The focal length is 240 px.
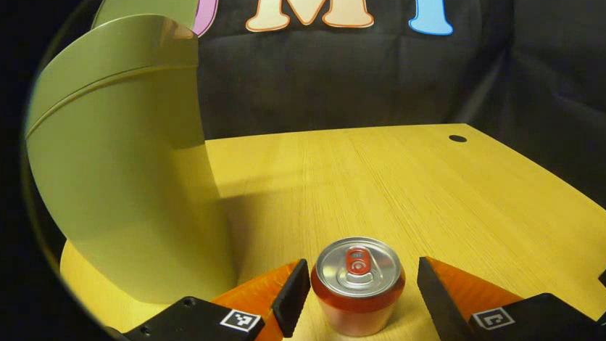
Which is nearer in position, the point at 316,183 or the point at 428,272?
the point at 428,272

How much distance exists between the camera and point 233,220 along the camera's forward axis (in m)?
0.34

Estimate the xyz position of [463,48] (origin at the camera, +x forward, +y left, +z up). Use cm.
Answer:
(48.9, -46.3, 43.6)

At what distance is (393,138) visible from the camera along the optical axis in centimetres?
56.6

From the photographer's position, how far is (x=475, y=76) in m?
0.54

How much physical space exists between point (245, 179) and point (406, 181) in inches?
12.06

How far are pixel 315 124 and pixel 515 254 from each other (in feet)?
1.99

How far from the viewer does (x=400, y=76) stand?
576 millimetres

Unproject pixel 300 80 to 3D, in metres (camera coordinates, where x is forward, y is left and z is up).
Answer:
(0.594, 0.018, 0.278)

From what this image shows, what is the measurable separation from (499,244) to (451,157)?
11.70 inches

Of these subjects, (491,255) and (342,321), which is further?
(491,255)

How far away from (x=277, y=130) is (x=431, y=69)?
1.684 ft

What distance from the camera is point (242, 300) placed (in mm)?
99

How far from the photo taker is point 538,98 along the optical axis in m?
0.40

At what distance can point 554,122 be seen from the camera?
1.269 ft

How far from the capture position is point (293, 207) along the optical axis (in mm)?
357

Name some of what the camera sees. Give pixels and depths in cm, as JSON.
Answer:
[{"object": "upright can", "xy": [357, 286], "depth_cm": 11.5}]
